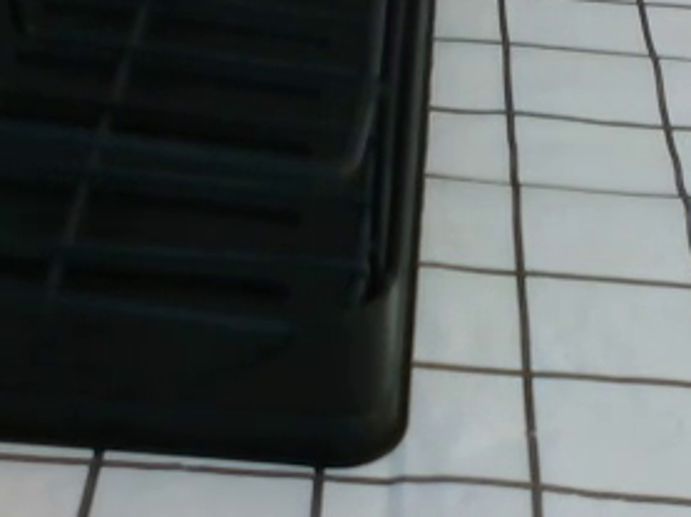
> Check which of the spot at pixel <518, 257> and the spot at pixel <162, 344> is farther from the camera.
The spot at pixel <518, 257>
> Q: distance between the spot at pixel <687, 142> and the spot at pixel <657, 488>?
About 15.4 centimeters
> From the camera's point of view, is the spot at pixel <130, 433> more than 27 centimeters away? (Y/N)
Y
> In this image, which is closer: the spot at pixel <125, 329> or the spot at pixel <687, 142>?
The spot at pixel <125, 329>
